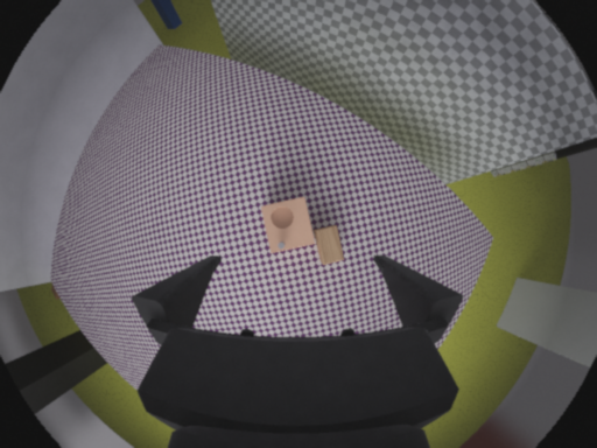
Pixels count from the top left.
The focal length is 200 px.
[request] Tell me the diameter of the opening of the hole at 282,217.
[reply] 3.2 cm
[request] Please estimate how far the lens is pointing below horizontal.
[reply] 88 deg
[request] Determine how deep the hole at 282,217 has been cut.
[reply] 0.7 cm
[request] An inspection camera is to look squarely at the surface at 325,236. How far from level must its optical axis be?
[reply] 90 deg
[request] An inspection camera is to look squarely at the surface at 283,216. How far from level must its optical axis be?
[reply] 89 deg
